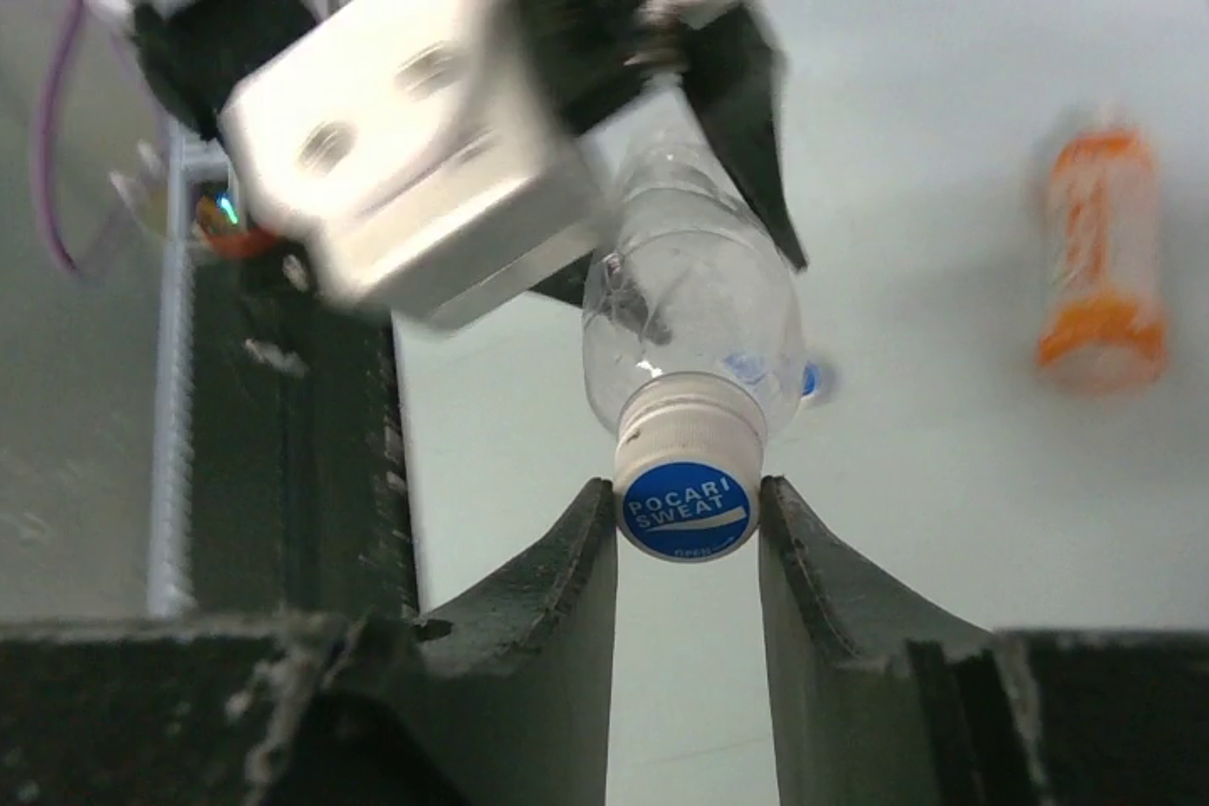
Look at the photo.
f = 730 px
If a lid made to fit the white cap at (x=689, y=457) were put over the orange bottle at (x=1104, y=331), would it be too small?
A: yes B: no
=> A
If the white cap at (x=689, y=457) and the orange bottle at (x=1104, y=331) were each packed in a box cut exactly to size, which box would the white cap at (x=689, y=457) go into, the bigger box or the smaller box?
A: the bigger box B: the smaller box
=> B
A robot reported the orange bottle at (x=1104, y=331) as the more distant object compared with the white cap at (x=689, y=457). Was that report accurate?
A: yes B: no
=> A
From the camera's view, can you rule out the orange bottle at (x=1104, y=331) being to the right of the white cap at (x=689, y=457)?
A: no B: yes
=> A
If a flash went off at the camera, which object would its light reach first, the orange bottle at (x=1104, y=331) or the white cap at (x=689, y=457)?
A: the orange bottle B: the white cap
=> B
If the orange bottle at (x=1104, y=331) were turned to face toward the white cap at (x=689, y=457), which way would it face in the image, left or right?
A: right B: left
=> B
